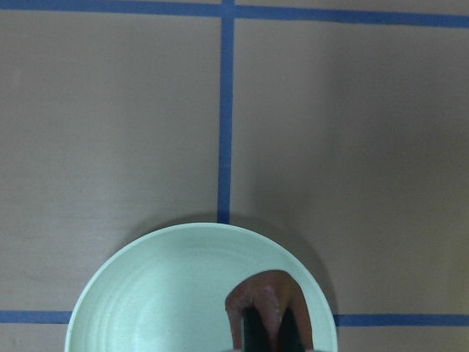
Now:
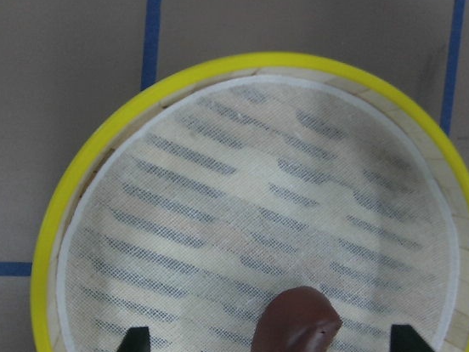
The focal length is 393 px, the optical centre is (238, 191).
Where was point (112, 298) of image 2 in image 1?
out of view
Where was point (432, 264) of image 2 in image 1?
out of view
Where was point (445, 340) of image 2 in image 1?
out of view
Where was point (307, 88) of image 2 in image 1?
out of view
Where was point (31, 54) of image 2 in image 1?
[434, 140]
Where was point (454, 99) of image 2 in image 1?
out of view
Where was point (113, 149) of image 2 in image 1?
out of view
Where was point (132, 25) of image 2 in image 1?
out of view
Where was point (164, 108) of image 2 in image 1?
out of view
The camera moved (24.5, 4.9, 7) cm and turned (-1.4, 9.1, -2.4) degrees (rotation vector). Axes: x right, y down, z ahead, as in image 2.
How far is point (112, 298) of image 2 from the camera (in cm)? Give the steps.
Same point in image 1: out of view, so can't triangulate
Depth by eye ≈ 19.8 cm
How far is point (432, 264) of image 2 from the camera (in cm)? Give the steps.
Same point in image 1: out of view, so can't triangulate
Depth by eye ≈ 22.8 cm
